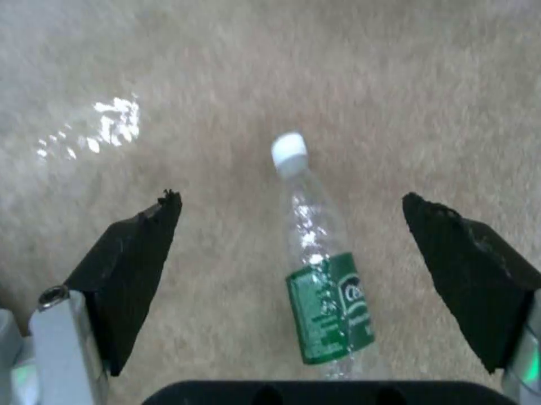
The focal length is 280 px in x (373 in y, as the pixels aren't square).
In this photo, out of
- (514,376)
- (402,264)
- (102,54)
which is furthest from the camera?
(102,54)

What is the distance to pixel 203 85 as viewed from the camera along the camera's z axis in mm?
310

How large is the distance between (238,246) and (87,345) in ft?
0.704

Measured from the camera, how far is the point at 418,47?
306 mm

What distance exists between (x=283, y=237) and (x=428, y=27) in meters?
0.244

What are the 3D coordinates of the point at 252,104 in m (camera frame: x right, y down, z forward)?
(-0.020, -0.082, 0.303)

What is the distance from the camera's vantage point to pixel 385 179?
28.3 centimetres

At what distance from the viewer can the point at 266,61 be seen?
312 mm

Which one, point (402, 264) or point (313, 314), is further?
point (402, 264)

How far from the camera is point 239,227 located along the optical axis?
0.282m

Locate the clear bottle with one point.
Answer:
[324,275]

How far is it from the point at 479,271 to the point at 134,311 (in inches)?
4.20

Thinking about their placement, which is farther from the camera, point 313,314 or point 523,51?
point 523,51

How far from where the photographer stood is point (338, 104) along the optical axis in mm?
299

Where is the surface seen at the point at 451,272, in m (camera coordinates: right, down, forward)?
(0.063, 0.018, 0.096)

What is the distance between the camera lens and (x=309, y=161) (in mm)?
290

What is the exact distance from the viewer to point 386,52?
307 mm

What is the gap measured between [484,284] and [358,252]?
0.193 meters
